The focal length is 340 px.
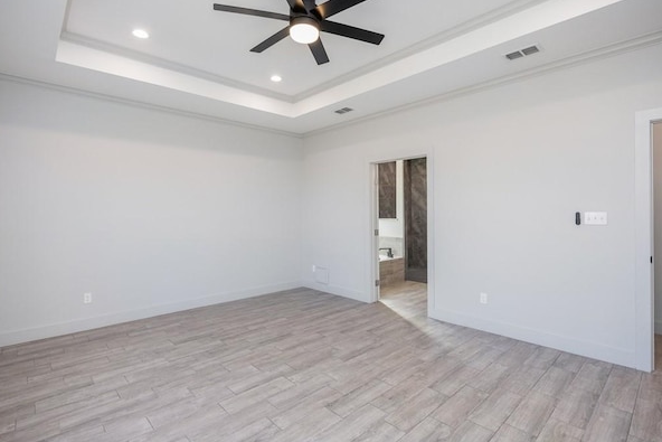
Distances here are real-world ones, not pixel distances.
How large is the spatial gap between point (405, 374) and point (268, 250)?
344 cm

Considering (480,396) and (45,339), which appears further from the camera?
(45,339)

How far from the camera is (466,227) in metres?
4.01

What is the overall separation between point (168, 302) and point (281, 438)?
127 inches

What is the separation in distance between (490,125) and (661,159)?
191 cm

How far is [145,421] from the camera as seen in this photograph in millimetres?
2282

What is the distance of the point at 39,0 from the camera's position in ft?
7.56

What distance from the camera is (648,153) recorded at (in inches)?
112

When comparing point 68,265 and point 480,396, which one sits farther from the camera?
point 68,265

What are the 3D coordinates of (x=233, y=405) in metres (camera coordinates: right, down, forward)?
(-0.71, 1.34, 2.47)

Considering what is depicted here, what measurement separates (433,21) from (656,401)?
11.2 feet

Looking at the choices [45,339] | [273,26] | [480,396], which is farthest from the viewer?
[45,339]

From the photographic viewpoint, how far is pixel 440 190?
13.9 ft

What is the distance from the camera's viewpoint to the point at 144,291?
4.47 m

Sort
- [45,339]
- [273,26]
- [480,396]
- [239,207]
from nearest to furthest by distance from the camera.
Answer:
[480,396], [273,26], [45,339], [239,207]

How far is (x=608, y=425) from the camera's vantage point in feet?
7.22

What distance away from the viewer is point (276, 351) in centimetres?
340

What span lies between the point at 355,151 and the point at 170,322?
3.53 m

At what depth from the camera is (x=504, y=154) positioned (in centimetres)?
368

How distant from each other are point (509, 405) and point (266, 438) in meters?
1.70

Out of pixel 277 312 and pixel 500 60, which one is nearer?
pixel 500 60

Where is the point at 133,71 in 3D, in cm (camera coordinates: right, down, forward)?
(-212, -161, 359)

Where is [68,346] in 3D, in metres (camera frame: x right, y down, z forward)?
(-2.75, 1.31, 3.55)
